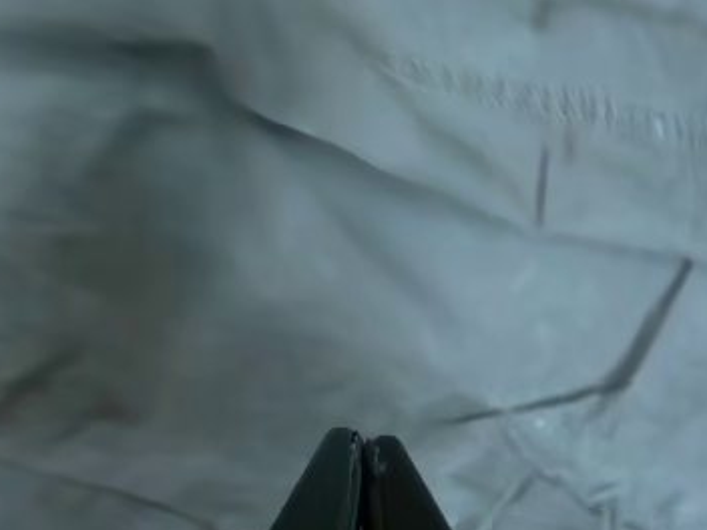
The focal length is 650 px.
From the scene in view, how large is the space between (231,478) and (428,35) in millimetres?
169

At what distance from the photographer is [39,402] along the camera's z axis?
0.733 feet

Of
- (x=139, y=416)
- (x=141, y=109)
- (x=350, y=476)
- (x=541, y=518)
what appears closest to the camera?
(x=350, y=476)

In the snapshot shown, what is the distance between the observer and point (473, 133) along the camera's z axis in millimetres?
225

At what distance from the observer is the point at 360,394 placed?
0.782 ft

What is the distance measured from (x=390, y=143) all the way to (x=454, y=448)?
4.53 inches

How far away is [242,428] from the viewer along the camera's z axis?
0.771ft

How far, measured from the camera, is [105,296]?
21.9cm

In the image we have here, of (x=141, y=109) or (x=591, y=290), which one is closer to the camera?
(x=141, y=109)

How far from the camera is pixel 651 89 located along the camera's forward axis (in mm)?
231

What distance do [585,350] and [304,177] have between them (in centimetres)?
12.4

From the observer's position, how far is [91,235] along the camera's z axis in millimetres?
215

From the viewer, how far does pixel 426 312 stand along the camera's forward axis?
0.236 m

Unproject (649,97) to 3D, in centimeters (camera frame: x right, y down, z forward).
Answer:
(10.8, -6.1, 23.2)

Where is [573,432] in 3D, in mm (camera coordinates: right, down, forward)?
(84, 64, 250)

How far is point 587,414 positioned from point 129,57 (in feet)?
0.680

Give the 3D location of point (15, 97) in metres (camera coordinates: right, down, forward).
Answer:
(-0.106, -0.053, 0.203)

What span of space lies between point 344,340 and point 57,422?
3.99 inches

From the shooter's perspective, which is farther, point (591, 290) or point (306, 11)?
point (591, 290)

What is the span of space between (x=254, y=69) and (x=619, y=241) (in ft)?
0.480

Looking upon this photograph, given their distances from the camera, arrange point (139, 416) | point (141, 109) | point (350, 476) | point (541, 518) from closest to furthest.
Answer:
point (350, 476), point (141, 109), point (139, 416), point (541, 518)

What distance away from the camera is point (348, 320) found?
23.3 cm

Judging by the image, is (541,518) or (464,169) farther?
(541,518)
